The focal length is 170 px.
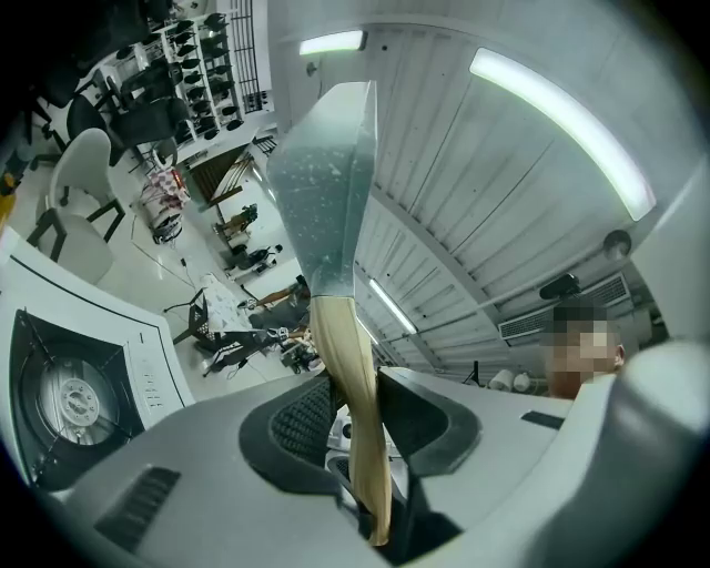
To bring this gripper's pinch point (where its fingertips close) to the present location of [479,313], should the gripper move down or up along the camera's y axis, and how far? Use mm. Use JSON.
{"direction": "down", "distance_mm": 274}

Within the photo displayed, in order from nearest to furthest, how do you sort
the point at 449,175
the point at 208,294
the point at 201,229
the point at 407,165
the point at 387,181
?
the point at 208,294
the point at 449,175
the point at 407,165
the point at 387,181
the point at 201,229

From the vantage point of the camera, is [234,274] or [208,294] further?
[234,274]

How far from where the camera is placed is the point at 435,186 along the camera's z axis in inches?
58.11

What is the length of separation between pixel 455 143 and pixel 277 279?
4.844 meters

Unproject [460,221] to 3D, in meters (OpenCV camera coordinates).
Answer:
(1.071, -0.636, 1.471)

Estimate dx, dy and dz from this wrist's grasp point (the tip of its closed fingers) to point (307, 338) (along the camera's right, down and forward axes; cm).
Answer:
(-134.5, 151.7, 448.1)

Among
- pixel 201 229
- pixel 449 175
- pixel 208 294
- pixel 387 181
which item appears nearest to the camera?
pixel 208 294

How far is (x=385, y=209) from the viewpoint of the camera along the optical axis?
1962 mm

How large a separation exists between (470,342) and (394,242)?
196.8cm

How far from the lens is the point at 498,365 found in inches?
74.50

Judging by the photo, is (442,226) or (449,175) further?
(442,226)

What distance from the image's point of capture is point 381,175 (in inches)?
76.64

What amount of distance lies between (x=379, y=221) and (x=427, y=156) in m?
1.248

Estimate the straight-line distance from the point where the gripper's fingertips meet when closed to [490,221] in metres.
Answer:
1.760

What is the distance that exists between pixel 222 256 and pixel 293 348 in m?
3.407

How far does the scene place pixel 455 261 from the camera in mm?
1757

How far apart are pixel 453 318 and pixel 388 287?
148.4 centimetres

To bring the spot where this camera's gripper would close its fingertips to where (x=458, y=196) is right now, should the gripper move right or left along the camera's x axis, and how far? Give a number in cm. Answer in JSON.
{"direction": "right", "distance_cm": 98.3}

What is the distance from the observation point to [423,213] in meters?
1.800

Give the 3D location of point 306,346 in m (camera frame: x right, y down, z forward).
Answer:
(-1.361, 1.784, 4.528)

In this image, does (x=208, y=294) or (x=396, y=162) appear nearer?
(x=208, y=294)

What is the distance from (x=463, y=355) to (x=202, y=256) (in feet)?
17.710

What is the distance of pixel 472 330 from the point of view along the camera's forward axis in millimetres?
2080

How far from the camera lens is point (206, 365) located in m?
1.341

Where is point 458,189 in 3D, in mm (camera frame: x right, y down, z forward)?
(972, -890, 1299)

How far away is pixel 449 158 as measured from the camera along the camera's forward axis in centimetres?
117.8
